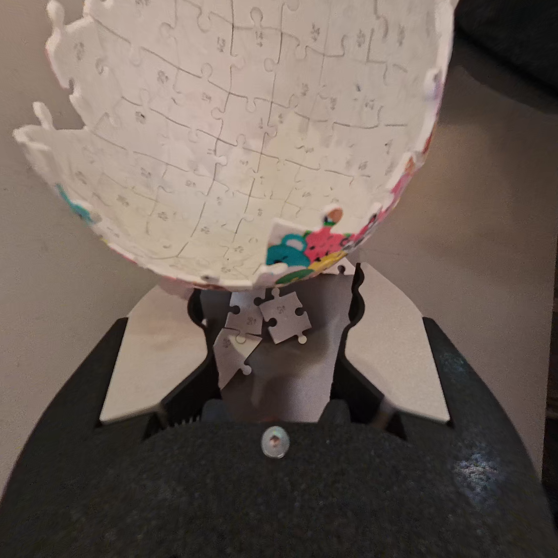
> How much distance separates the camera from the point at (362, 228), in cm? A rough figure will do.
About 6 centimetres
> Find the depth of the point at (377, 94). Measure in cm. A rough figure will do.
About 9 centimetres
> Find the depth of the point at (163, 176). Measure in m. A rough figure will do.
About 0.11 metres
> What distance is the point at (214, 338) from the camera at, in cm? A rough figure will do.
About 14 centimetres
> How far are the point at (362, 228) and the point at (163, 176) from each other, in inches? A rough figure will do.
About 4 inches
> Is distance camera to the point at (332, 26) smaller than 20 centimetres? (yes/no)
Yes
